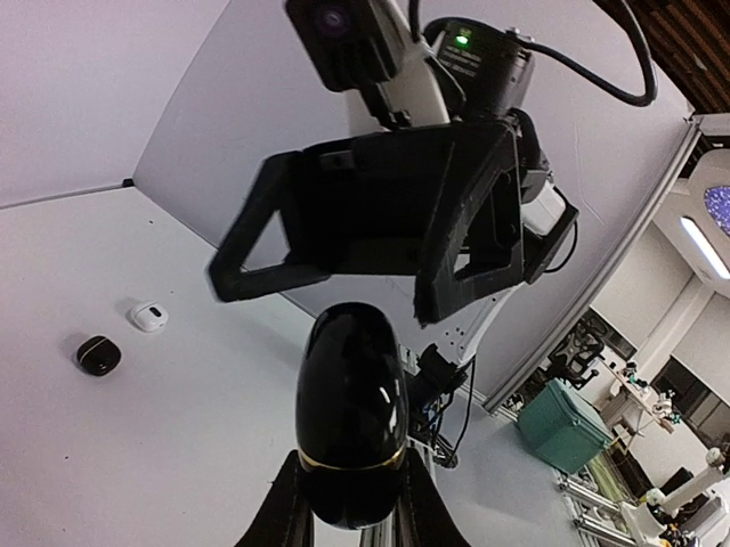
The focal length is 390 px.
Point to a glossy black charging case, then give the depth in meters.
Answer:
(348, 392), 0.072 meters

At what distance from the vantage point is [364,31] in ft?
0.440

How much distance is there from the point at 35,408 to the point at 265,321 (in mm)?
441

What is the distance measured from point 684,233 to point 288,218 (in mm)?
5781

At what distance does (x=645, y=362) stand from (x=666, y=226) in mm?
2024

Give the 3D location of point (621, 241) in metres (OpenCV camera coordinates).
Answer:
(0.623, -0.061, 0.759)

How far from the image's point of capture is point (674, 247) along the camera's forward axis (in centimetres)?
426.0

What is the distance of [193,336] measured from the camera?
20.94 inches

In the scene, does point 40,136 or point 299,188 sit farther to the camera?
point 40,136

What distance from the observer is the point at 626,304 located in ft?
15.053

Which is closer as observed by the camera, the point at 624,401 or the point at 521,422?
the point at 521,422

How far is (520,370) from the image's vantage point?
0.873 meters

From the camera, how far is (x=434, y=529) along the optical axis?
57mm

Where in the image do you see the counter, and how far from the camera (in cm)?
(170, 433), 36.8 cm

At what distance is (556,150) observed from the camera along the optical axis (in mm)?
733

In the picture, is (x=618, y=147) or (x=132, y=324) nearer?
(x=132, y=324)

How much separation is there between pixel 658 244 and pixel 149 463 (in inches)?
236.83

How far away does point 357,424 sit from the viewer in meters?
0.069

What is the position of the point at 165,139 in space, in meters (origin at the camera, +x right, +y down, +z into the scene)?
(-0.438, -0.297, 0.799)
